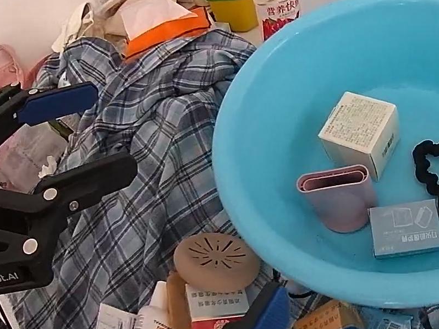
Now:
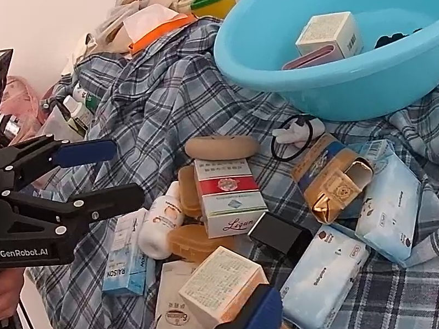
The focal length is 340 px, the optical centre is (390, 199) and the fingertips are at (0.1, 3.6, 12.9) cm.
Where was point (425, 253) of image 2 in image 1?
out of view
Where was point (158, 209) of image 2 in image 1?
out of view
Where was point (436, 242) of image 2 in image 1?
out of view
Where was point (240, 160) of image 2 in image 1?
[237, 293]
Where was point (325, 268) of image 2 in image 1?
out of view
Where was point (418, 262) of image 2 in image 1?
out of view
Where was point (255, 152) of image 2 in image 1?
[254, 278]
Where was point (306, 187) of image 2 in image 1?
out of view
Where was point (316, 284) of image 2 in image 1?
out of view
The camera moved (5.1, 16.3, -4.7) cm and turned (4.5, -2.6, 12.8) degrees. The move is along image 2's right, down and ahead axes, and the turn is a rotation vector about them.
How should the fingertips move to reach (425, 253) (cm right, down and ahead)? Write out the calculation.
Match in image 1: out of view, so can't triangulate
Estimated depth ≈ 24.3 cm
Right of the camera = (x - centre x) · depth / focal length = (425 - 390) · 24.3 / 340 = 2.5 cm
Down from the camera = (y - centre y) · depth / focal length = (253 - 199) · 24.3 / 340 = 3.9 cm
From the fingertips = (right, down, depth) - fingertips = (2.5, 3.9, 24.3) - (0.1, 3.6, 12.9) = (2.4, 0.3, 11.4) cm
Is that point where the fingertips would close? no
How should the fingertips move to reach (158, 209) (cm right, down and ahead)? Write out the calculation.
Match in image 1: out of view, so can't triangulate
Estimated depth ≈ 26.7 cm
Right of the camera ≈ -21.9 cm
Down from the camera ≈ 0.9 cm
From the fingertips = (right, down, depth) - fingertips = (-21.9, 0.9, 26.7) - (0.1, 3.6, 12.9) = (-22.0, -2.7, 13.8) cm
Is that point where the fingertips would close? no
